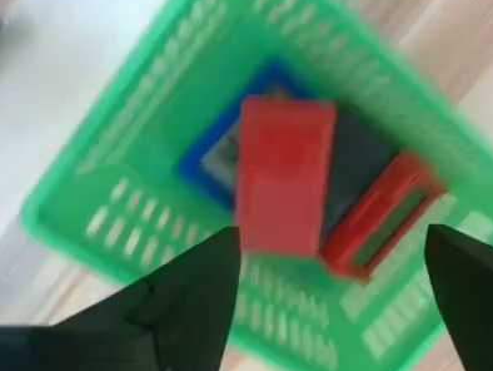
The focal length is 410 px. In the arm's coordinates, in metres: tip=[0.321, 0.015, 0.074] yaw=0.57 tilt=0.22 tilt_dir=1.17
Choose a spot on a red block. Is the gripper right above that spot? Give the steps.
Red block: pixel (287, 125)
Where the gripper would land: (301, 187)
Error right in the picture: about -0.006 m
Error up in the picture: about 0.026 m
Picture right, in the arm's axes = (cos(yaw), sin(yaw)) = (cos(0.57), sin(0.57)) = (0.842, 0.540)
Picture up, in the arm's axes = (-sin(yaw), cos(yaw)) = (-0.540, 0.842)
Move = error right * picture right + error up * picture up = -0.006 * (0.842, 0.540) + 0.026 * (-0.540, 0.842) = (-0.019, 0.019) m
Target = tip + move = (0.321, 0.015) + (-0.019, 0.019) = (0.302, 0.034) m
Length of the move = sqrt((-0.019)^2 + 0.019^2) = 0.027 m
Lined up (within 0.02 m)? 0.027 >= 0.02, so no
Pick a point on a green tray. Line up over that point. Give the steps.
Green tray: pixel (114, 211)
Where the gripper would land: (301, 187)
Error right in the picture: about -0.071 m
Error up in the picture: about -0.003 m
Picture right, in the arm's axes = (cos(yaw), sin(yaw)) = (cos(0.57), sin(0.57)) = (0.842, 0.540)
Picture up, in the arm's axes = (-sin(yaw), cos(yaw)) = (-0.540, 0.842)
Move = error right * picture right + error up * picture up = -0.071 * (0.842, 0.540) + (-0.003) * (-0.540, 0.842) = (-0.058, -0.041) m
Target = tip + move = (0.321, 0.015) + (-0.058, -0.041) = (0.263, -0.026) m
Length of the move = sqrt((-0.058)^2 + (-0.041)^2) = 0.071 m
Already lined up (within 0.02 m)? 0.071 >= 0.02, so no
